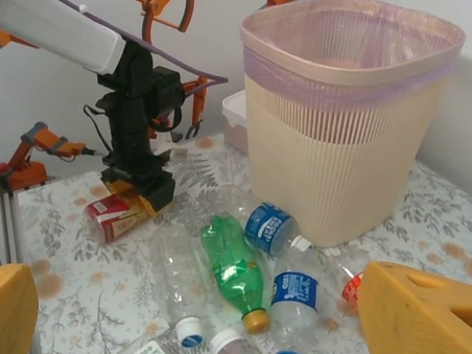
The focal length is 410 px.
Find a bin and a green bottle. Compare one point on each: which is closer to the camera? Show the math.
Bin: pixel (348, 72), depth ≈ 43.3 cm
Green bottle: pixel (237, 273), depth ≈ 52.3 cm
Compare the depths: 43.3 < 52.3
Closer to the camera: bin
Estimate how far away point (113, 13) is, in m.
0.744
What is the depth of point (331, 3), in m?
0.654
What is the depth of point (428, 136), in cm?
80.2
